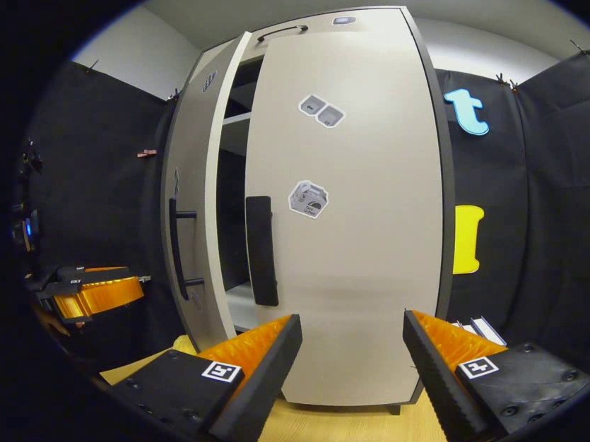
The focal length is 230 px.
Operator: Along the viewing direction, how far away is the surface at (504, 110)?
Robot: It's 58 cm away.
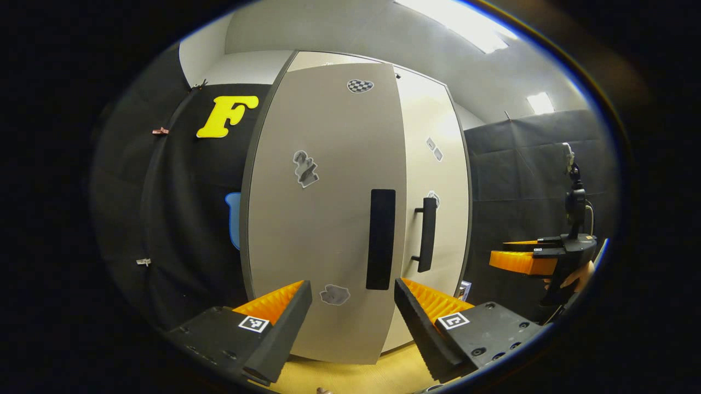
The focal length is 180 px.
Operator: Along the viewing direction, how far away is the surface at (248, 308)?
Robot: It's 8 cm away.
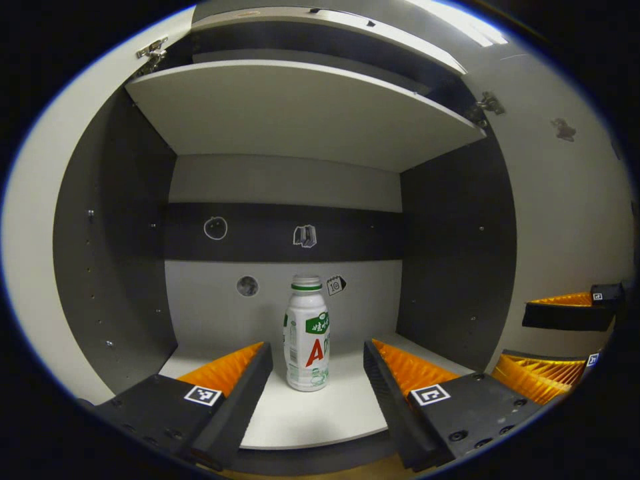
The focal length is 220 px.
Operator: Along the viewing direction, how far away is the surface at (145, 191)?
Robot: It's 23 cm away.
